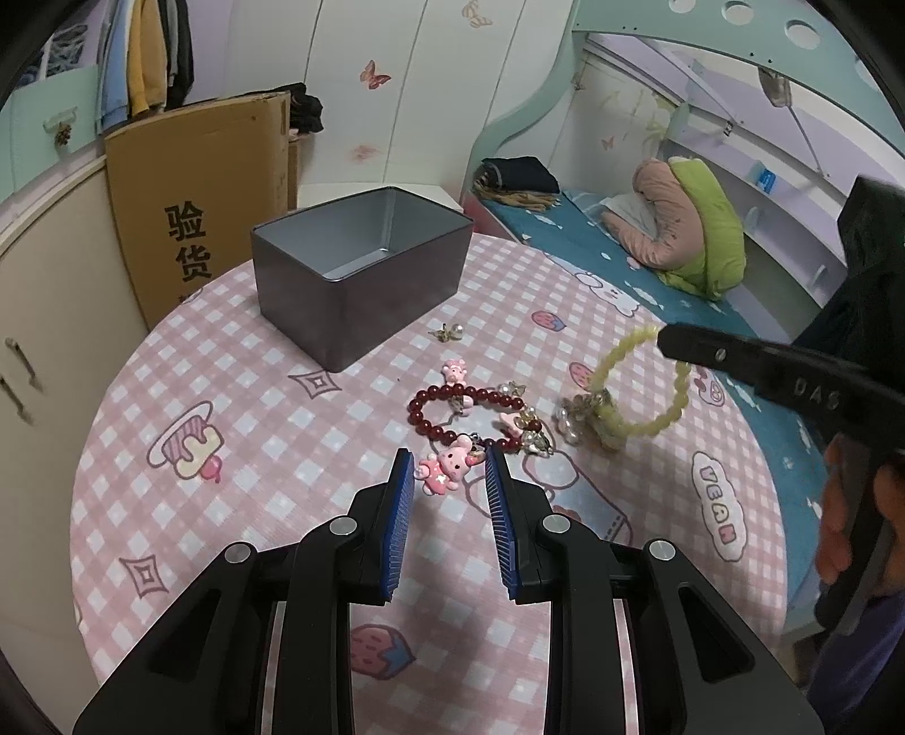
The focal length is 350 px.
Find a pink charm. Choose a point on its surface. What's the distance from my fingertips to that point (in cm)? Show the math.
Where the fingertips would meet: at (446, 468), depth ≈ 13.1 cm
Pink charm: at (441, 473), depth ≈ 18.4 cm
Forward = object depth - fingertip depth = 18.4 - 13.1 = 5.3 cm
Right of the fingertips ≈ -0.3 cm
Down from the fingertips ≈ 1.7 cm
Total distance = √(forward² + right² + down²) = √(5.3² + (-0.3)² + 1.7²) = 5.6 cm
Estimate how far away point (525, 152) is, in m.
1.416
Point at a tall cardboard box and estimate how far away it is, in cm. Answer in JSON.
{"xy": [193, 177], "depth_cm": 52.9}
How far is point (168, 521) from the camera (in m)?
0.125
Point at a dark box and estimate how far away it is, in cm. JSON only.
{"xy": [309, 269], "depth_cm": 16.9}
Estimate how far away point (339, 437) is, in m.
0.185
